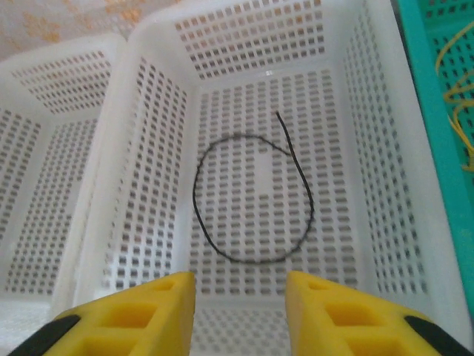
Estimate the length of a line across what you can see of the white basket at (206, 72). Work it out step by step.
Actual size ≈ 26.6 cm
Edge pixels: (97, 180), (435, 174)
Size in the image = √((435 - 97)² + (180 - 174)²) = 338 px
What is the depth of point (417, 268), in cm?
17.8
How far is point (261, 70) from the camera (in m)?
0.370
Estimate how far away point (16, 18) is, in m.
0.402
